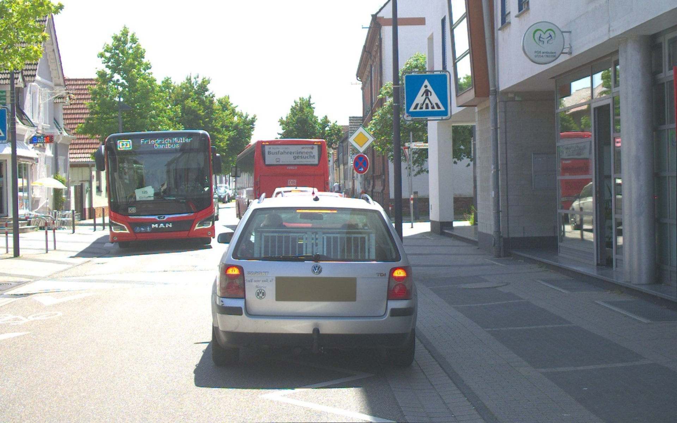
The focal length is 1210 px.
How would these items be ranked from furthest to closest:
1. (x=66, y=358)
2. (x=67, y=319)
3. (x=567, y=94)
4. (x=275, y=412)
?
1. (x=567, y=94)
2. (x=67, y=319)
3. (x=66, y=358)
4. (x=275, y=412)

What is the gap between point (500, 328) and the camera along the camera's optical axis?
1266 centimetres

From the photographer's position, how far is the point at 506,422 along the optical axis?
7772 millimetres

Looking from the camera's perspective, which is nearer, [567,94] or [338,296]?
[338,296]

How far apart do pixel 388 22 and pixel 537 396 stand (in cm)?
5002

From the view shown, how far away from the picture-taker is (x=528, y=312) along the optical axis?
13883 millimetres

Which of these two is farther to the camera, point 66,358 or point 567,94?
point 567,94

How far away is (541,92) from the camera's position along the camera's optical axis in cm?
2320

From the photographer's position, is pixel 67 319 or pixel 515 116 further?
pixel 515 116

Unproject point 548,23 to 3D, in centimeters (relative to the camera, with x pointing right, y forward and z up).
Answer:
(299, 1705, 258)

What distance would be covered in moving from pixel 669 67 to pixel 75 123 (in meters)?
44.7

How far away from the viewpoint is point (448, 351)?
11.2 m

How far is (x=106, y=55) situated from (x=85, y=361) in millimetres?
48787

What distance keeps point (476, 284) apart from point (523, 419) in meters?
9.83

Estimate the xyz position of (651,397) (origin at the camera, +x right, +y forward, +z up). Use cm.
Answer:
(223, 852, -133)

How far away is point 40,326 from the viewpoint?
45.6 feet

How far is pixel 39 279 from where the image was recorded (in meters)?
21.5

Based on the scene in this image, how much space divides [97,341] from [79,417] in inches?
160

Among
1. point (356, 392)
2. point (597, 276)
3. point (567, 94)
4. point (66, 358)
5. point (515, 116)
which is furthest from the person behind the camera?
point (515, 116)

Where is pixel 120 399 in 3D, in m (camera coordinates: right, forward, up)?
(-1.59, 8.91, -1.41)

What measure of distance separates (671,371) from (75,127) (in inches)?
1936

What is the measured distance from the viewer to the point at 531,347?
11130mm

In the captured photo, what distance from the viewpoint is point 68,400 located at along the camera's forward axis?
8.84m
